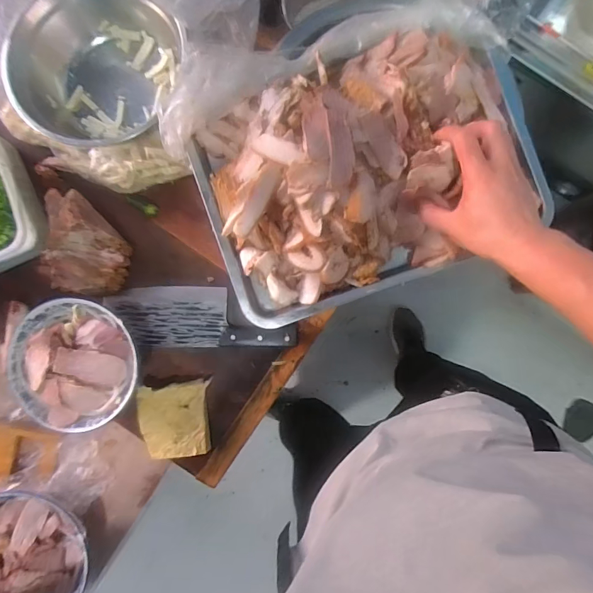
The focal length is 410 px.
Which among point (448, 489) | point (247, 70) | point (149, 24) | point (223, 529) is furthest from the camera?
point (223, 529)

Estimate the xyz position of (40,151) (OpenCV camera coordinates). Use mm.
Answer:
(-414, -235, 668)

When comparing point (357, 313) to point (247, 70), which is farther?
point (357, 313)

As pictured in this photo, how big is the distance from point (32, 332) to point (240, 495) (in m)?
1.12

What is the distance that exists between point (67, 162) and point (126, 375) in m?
0.34

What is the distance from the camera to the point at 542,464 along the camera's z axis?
1.163ft

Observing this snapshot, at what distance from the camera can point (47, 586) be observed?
0.63 meters

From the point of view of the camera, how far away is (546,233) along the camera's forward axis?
401 millimetres

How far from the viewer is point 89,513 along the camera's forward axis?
0.68 m

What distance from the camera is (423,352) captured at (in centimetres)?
130.6

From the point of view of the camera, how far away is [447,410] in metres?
0.51

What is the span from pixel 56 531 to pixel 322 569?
20.91 inches

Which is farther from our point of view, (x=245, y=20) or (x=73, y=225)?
(x=73, y=225)

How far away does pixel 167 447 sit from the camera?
629 mm

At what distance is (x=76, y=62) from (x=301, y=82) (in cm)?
34.6

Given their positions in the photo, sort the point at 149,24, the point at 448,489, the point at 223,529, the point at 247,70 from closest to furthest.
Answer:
1. the point at 448,489
2. the point at 247,70
3. the point at 149,24
4. the point at 223,529

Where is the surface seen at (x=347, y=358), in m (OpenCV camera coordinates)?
(0.187, 0.229, 1.522)

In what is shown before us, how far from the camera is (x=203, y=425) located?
638 millimetres

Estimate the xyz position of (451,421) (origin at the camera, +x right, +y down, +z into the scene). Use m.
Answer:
(0.184, 0.148, 0.489)

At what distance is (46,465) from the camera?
2.297 ft

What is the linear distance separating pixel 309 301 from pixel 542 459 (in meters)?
0.28

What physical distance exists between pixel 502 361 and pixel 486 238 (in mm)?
1261

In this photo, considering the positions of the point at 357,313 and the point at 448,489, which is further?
the point at 357,313
